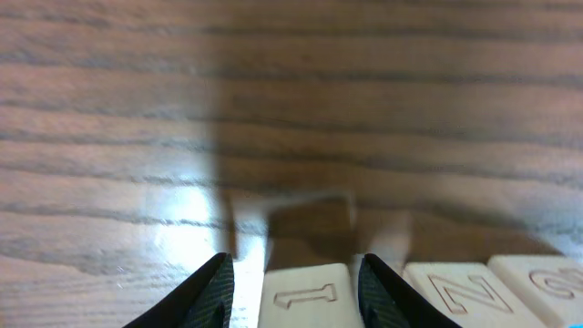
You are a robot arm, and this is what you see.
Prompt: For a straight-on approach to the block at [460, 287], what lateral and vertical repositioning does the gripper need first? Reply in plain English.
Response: To face the block at [460, 287] head-on, the hand should translate 5.3 centimetres right and 0.3 centimetres down.

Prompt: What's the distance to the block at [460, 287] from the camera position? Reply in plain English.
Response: The z-distance from the camera to the block at [460, 287] is 9.2 centimetres.

